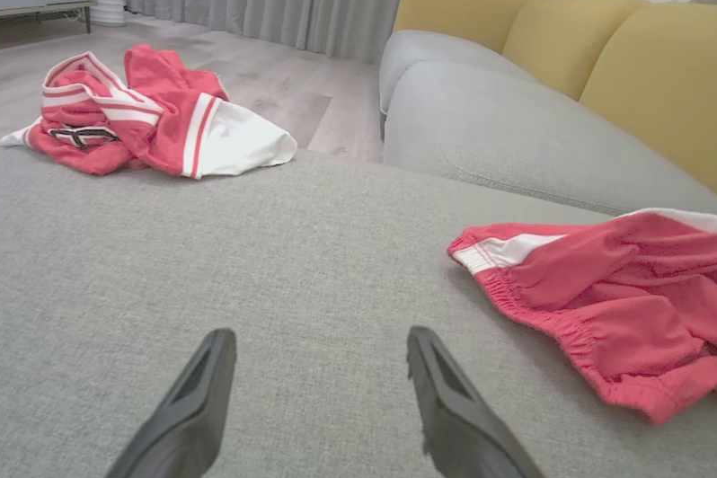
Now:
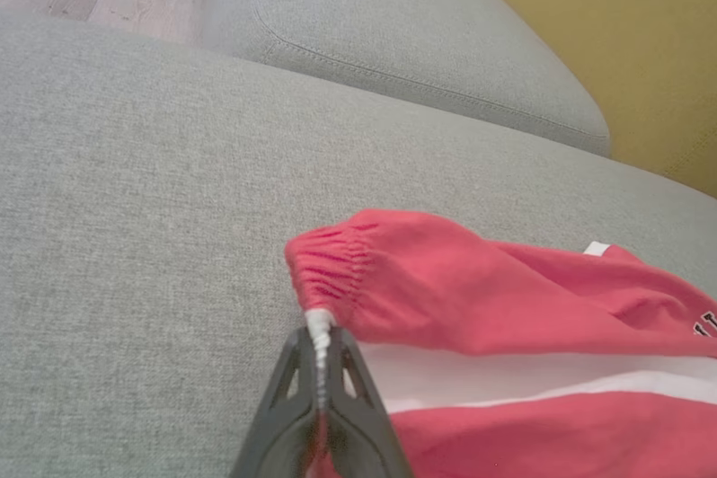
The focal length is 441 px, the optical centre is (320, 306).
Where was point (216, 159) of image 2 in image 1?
[459, 217]
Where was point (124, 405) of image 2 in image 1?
[443, 304]
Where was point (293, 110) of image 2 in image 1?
[495, 201]
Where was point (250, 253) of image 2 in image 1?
hidden
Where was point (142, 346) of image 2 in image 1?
[445, 285]
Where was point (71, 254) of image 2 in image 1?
[400, 247]
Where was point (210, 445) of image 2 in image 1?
[489, 327]
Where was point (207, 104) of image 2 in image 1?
[445, 194]
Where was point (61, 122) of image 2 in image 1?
[375, 196]
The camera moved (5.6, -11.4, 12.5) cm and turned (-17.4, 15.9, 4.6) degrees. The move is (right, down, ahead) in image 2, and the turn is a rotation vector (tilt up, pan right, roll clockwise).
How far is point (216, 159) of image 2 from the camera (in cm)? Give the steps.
In image 1: (459, 217)
Lens distortion: small
Without the rotation = (459, 217) rotated by (17.4, -15.9, -4.6) degrees = (326, 64)
Shift in x = 326 - 216 = 110 px
Pixels from centre = 326 - 320 = 6 px
Depth = (focal length · move right - pixels from centre · move ahead) / shift = (441 · 5.6 - 6 · 12.5) / 110 = (2469.6 - 75) / 110 = 2394.6 / 110 = 21.8 cm
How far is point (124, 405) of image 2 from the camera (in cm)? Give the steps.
In image 1: (443, 304)
Lens distortion: small
Without the rotation = (443, 304) rotated by (17.4, -15.9, -4.6) degrees = (314, 162)
Shift in y = 162 - 405 = -243 px
Pixels from centre = 162 - 306 = -144 px
Depth = (focal length · move down - pixels from centre · move ahead) / shift = (441 · (-11.4) - (-144) · 12.5) / (-243) = (-5027.4 - (-1800)) / (-243) = -3227.4 / (-243) = 13.3 cm
